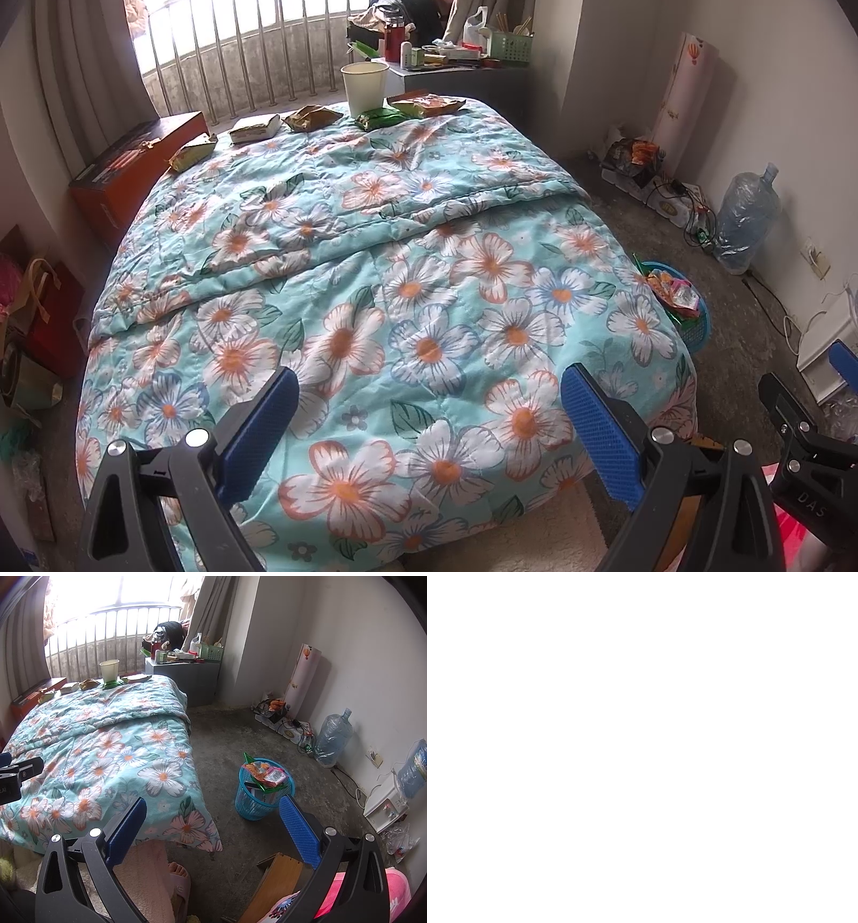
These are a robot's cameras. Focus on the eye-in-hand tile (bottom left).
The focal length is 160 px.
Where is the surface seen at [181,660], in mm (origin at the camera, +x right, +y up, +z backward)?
(-248, 736, -1153)

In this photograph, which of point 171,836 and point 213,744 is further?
point 213,744

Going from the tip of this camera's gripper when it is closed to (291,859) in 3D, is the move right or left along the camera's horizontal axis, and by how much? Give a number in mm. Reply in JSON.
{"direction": "right", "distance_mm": 276}

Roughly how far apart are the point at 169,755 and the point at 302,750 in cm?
124.8

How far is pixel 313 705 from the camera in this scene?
1302 mm

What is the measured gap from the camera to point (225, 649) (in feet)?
4.298

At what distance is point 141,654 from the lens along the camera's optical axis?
1943mm

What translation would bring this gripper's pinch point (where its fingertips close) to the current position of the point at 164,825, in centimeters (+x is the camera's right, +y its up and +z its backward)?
(-6.7, -6.5, -7.6)

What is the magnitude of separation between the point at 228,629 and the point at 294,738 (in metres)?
1.143

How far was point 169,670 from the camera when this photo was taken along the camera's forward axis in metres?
1.078

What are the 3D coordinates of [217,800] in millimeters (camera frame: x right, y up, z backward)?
(29, -242, -795)

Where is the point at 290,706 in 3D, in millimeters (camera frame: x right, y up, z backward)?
(711, 417, -1315)

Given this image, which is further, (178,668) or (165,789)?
(178,668)

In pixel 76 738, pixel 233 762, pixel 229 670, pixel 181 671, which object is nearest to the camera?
pixel 76 738

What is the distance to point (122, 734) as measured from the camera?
12.08 inches

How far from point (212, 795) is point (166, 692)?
0.552m

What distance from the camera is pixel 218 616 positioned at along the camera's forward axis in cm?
112.3

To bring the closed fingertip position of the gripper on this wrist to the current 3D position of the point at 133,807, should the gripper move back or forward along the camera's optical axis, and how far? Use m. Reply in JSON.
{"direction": "back", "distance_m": 0.035}

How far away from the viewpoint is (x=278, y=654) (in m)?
1.281

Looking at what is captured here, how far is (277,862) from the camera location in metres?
0.425

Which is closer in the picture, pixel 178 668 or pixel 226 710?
pixel 178 668

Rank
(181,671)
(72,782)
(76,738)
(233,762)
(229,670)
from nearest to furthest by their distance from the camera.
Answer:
(72,782), (76,738), (233,762), (181,671), (229,670)

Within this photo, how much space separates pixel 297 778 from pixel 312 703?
0.818 meters

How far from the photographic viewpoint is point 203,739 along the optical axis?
1.123 meters

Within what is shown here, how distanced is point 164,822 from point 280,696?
1.768m

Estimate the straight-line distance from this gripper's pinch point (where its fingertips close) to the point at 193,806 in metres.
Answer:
0.109

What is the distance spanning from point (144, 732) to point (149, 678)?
32.4 centimetres
